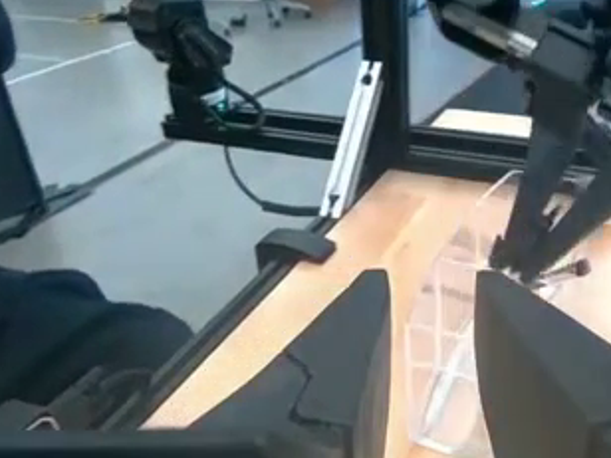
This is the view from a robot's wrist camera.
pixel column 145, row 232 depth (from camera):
7.4 feet.
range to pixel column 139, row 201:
8.1 feet.
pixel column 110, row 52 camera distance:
14.4 feet.
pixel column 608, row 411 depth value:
0.2 feet.
